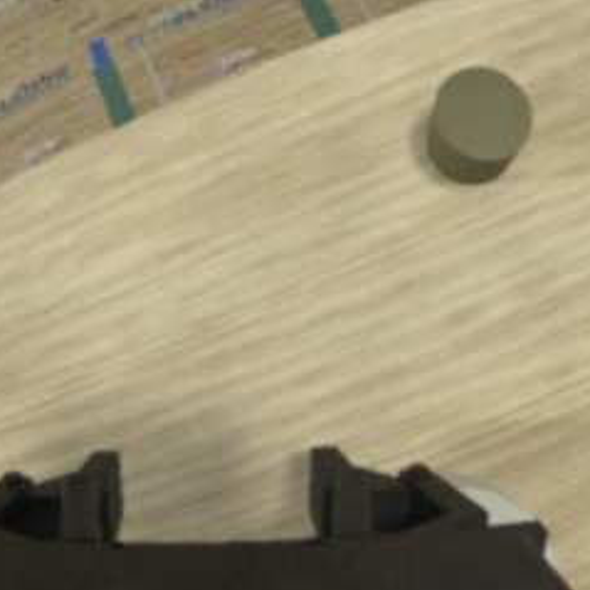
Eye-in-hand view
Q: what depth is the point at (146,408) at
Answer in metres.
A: 0.20 m.
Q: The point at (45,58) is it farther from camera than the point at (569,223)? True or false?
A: True
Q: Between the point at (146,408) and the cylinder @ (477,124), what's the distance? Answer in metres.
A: About 0.13 m, straight-line.
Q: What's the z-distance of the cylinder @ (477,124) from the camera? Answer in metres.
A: Its depth is about 0.18 m.
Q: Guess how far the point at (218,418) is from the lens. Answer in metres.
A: 0.20 m, roughly.
